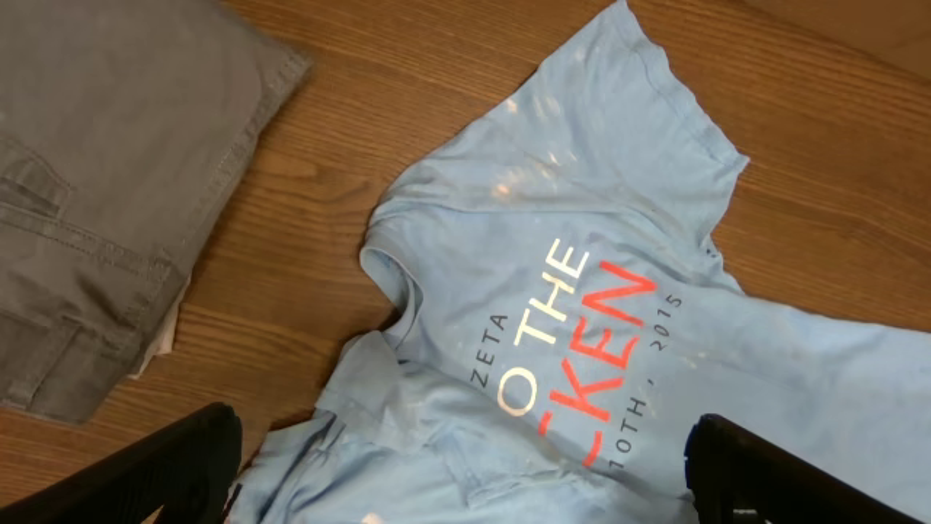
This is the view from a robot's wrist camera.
what move, relative to the hand itself, reaches the grey garment at (147, 85)
[1] right: 7.3 in; down: 1.8 in; forward: 8.5 in
[2] right: 7.3 in; up: 1.8 in; forward: 8.5 in
[3] left: 7.3 in; down: 1.8 in; forward: 8.5 in
[4] left: 7.3 in; up: 1.8 in; forward: 8.5 in
4
is the T-shirt at (541, 256) left of the jaws
[1] No
[2] Yes
1
tcp to the T-shirt at (541, 256) along the approach axis, how far
[1] 20.4 in
[2] 10.9 in
2
